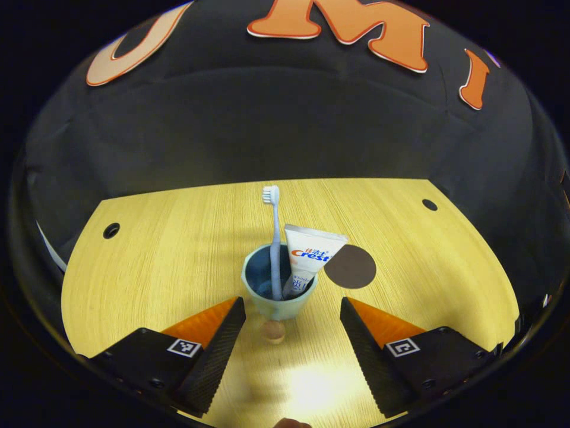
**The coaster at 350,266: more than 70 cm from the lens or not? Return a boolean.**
False

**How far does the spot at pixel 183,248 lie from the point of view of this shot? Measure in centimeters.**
33.3 cm.

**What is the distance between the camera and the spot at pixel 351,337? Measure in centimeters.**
10.3 cm.

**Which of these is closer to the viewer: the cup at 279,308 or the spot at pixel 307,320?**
The cup at 279,308.

